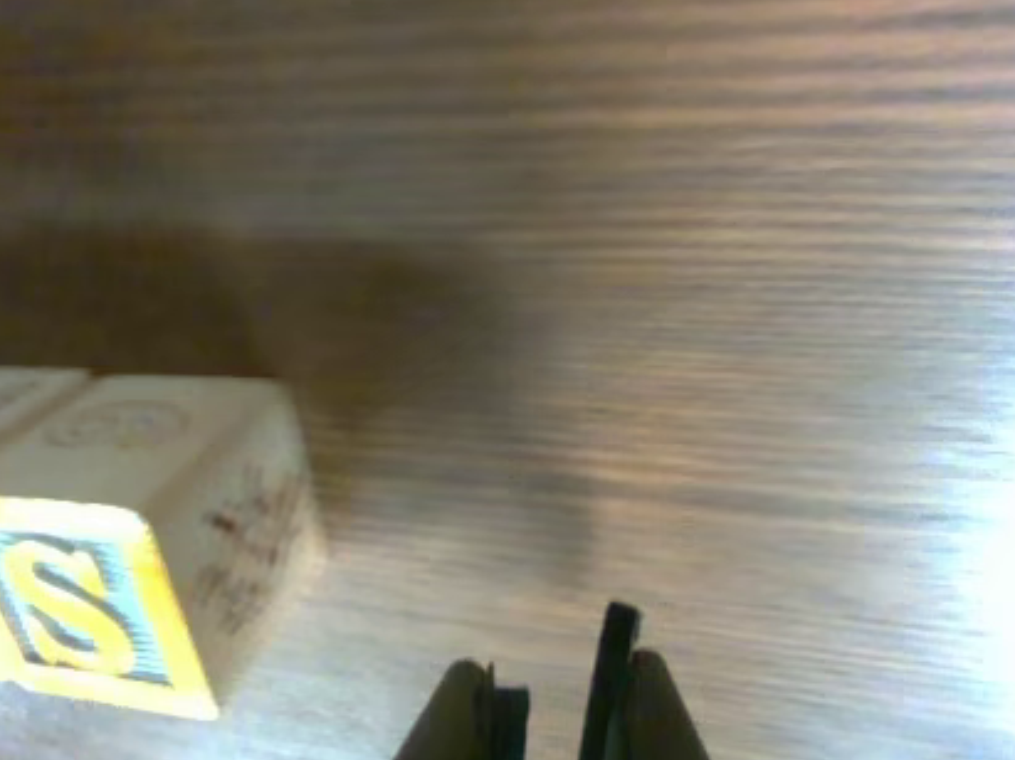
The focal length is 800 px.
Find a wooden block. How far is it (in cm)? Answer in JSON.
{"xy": [132, 529], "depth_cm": 8.7}
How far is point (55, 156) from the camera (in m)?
0.10
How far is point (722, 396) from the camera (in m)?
0.10
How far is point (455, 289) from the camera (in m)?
0.10
